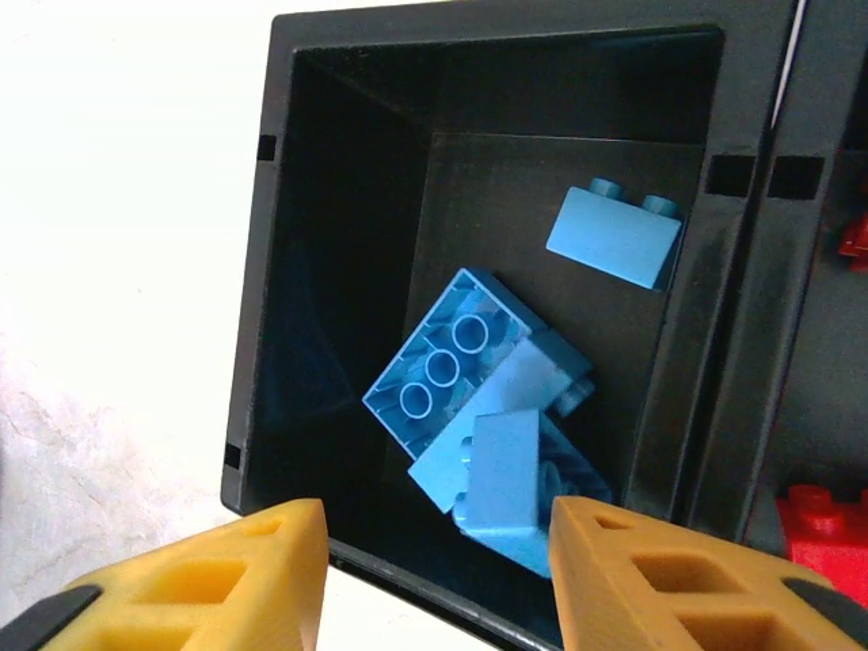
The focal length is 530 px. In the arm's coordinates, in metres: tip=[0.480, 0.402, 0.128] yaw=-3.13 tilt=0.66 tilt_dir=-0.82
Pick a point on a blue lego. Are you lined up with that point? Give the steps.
Blue lego: at (522, 464)
Where the gripper would land if lowered straight down: (520, 467)
Gap right in the picture ~ 0.000 m
Gap up in the picture ~ 0.001 m
Picture right, in the arm's axes = (cos(yaw), sin(yaw)) = (cos(-3.13), sin(-3.13)) = (-1.000, -0.012)
Picture up, in the arm's axes = (-sin(yaw), cos(yaw)) = (0.012, -1.000)
Move = gap right * picture right + gap up * picture up = 0.000 * (-1.000, -0.012) + 0.001 * (0.012, -1.000) = (0.000, -0.001) m
New position = tip + move = (0.480, 0.402) + (0.000, -0.001) = (0.480, 0.401) m
Distance to move = sqrt(0.000**2 + (-0.001)**2) = 0.001 m
Lined up (within 0.02 m)? 0.001 < 0.02, so yes
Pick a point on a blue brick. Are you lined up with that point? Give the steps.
Blue brick: at (478, 322)
Where the gripper would land if lowered straight down: (520, 467)
Gap right in the picture ~ -0.026 m
Gap up in the picture ~ 0.038 m
Picture right, in the arm's axes = (cos(yaw), sin(yaw)) = (cos(-3.13), sin(-3.13)) = (-1.000, -0.012)
Picture up, in the arm's axes = (-sin(yaw), cos(yaw)) = (0.012, -1.000)
Move = gap right * picture right + gap up * picture up = -0.026 * (-1.000, -0.012) + 0.038 * (0.012, -1.000) = (0.026, -0.038) m
New position = tip + move = (0.480, 0.402) + (0.026, -0.038) = (0.506, 0.364) m
Distance to move = sqrt(0.026**2 + (-0.038)**2) = 0.046 m
Lined up (within 0.02 m)? 0.046 >= 0.02, so no
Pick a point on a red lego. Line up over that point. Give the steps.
Red lego: at (823, 529)
Where the gripper would land if lowered straight down: (520, 467)
Gap right in the picture ~ 0.067 m
Gap up in the picture ~ -0.015 m
Picture right, in the arm's axes = (cos(yaw), sin(yaw)) = (cos(-3.13), sin(-3.13)) = (-1.000, -0.012)
Picture up, in the arm's axes = (-sin(yaw), cos(yaw)) = (0.012, -1.000)
Move = gap right * picture right + gap up * picture up = 0.067 * (-1.000, -0.012) + (-0.015) * (0.012, -1.000) = (-0.067, 0.014) m
New position = tip + move = (0.480, 0.402) + (-0.067, 0.014) = (0.413, 0.416) m
Distance to move = sqrt((-0.067)**2 + 0.014**2) = 0.068 m
Lined up before moving (within 0.02 m)? 0.068 >= 0.02, so no
